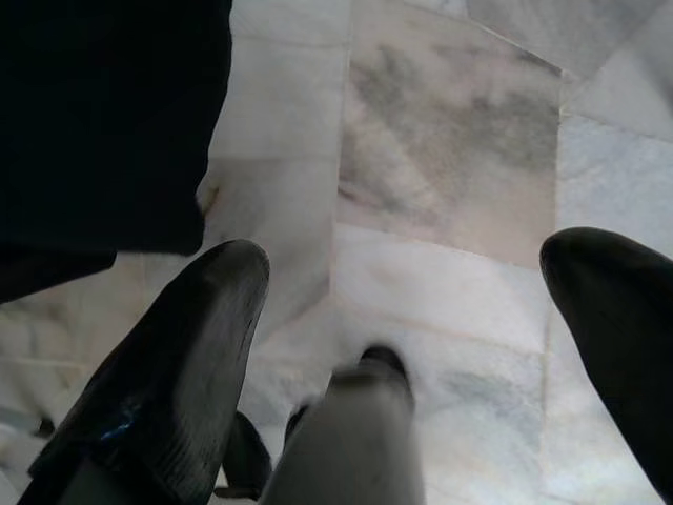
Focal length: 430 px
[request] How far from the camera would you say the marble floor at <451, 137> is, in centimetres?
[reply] 60.6 centimetres
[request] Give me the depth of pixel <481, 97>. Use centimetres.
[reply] 60.5 centimetres
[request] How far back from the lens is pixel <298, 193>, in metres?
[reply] 0.625 metres
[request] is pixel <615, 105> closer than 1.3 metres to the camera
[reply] yep
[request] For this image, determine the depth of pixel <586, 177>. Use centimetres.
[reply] 58.0 centimetres
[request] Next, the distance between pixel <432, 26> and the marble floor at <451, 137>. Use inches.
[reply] 6.6 inches
